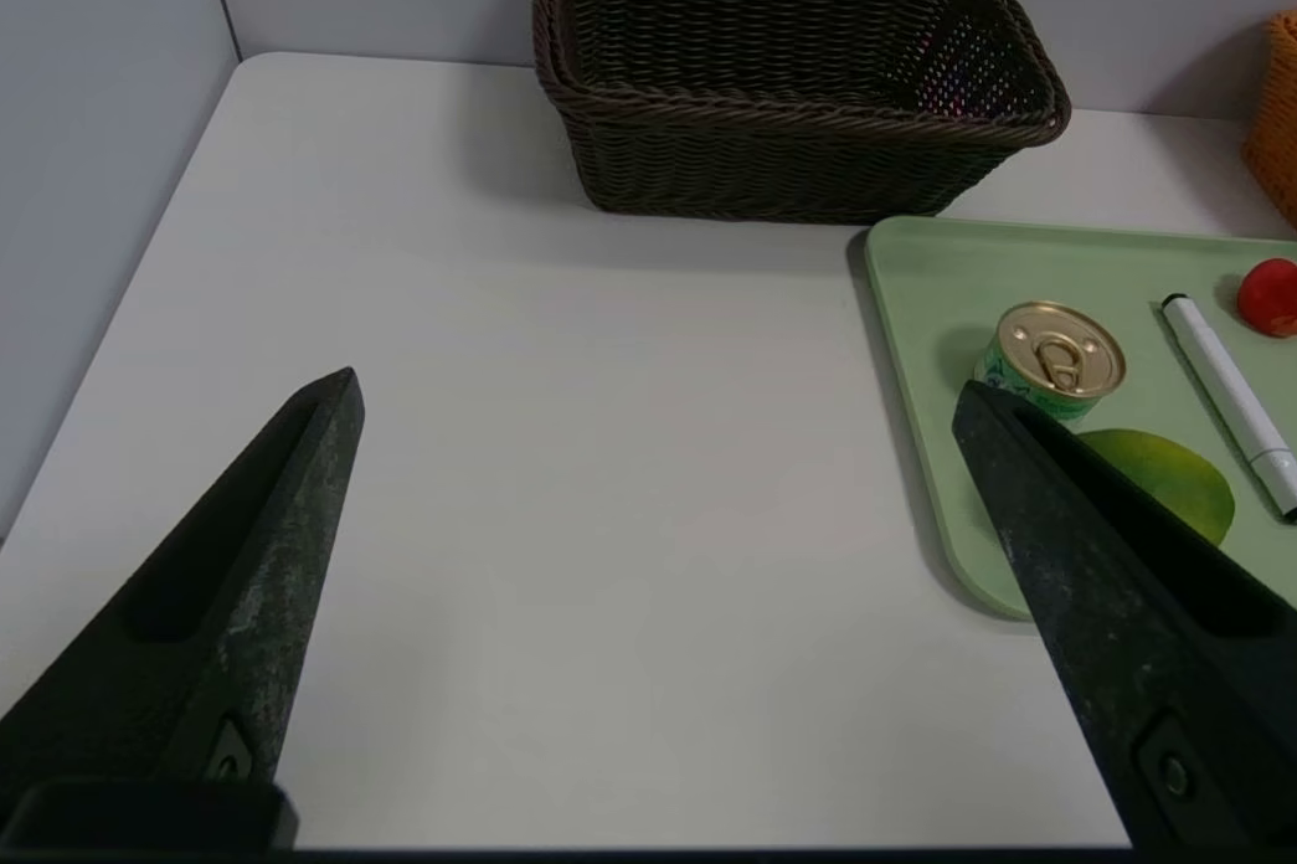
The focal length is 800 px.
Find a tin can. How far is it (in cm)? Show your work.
Pixel: (1050, 359)
Endpoints: (995, 329), (1113, 389)
Apparent span = sqrt((1113 - 995)^2 + (389 - 329)^2) = 132 px
Real span ≈ 6.2 cm
Distance = focal length * real span / apparent span = 800 * 6.2 / 132 = 37.6 cm
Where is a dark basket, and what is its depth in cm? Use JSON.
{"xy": [924, 86], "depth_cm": 55.0}
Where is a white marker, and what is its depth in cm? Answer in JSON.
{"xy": [1238, 406], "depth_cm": 42.1}
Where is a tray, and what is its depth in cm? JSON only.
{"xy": [951, 270], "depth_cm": 48.3}
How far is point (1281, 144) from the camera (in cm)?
55.7
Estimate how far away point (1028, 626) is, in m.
0.353
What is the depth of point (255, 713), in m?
0.083
